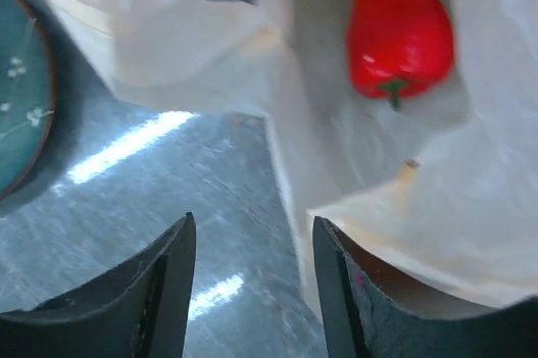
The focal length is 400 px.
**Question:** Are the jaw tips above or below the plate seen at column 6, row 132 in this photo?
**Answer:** below

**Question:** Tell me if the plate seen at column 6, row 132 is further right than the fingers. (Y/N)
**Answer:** N

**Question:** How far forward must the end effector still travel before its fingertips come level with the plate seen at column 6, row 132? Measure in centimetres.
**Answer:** 16.3 centimetres

